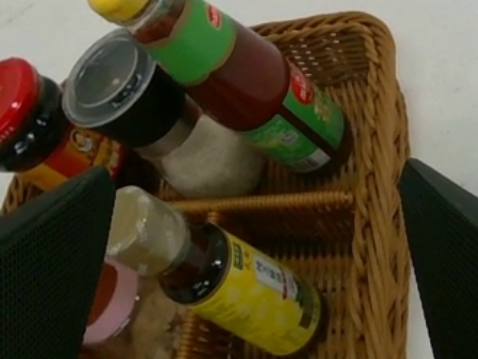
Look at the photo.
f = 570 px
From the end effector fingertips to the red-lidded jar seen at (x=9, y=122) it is 233 millimetres.
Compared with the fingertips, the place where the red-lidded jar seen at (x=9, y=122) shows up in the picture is higher.
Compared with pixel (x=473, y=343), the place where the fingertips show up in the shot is higher.
